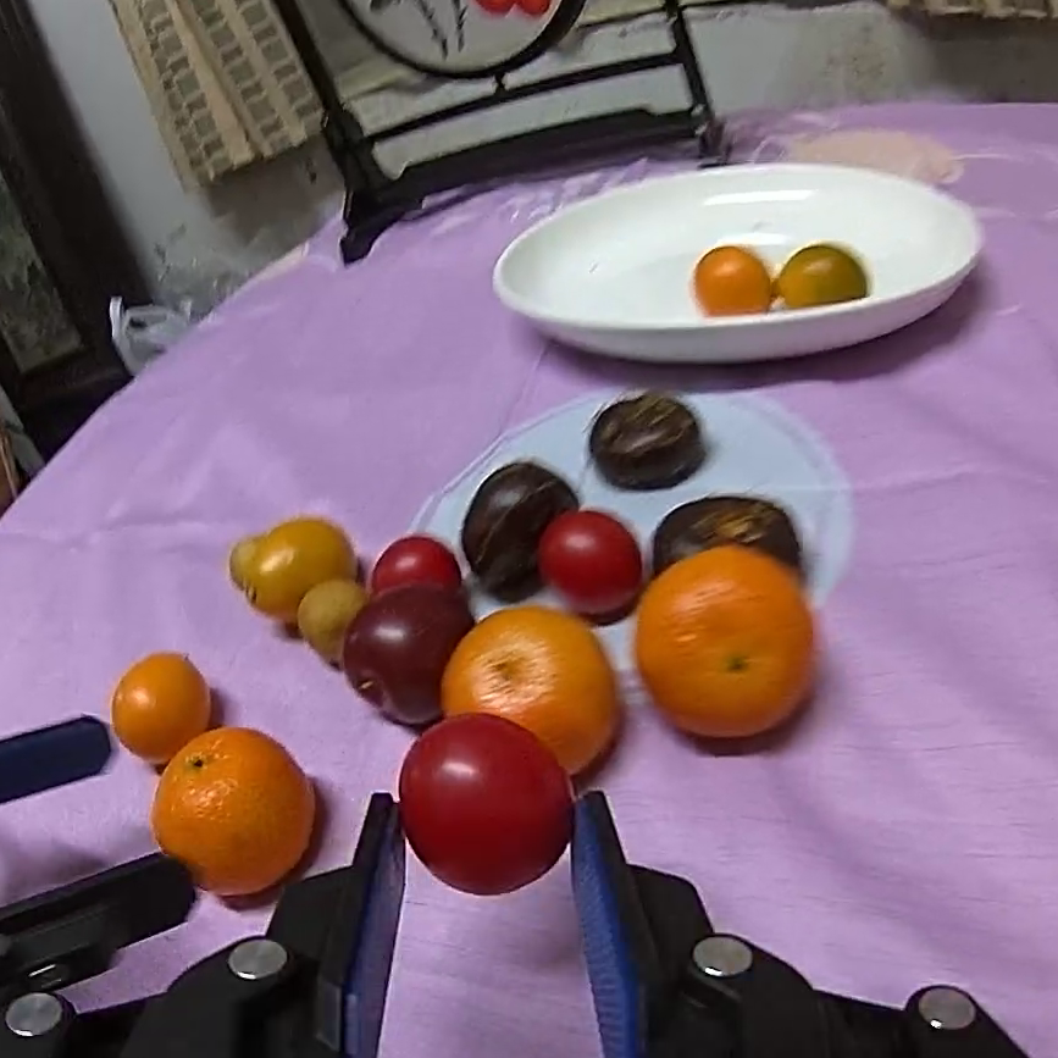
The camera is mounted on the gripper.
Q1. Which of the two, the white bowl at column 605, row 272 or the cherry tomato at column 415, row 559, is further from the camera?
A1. the white bowl

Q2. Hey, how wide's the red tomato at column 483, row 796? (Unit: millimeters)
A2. roughly 27mm

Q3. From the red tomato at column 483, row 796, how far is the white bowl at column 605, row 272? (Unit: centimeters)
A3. roughly 37.3cm

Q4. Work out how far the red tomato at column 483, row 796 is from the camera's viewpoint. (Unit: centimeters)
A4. roughly 11.2cm

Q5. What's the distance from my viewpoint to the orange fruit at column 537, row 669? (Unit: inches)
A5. roughly 6.7in

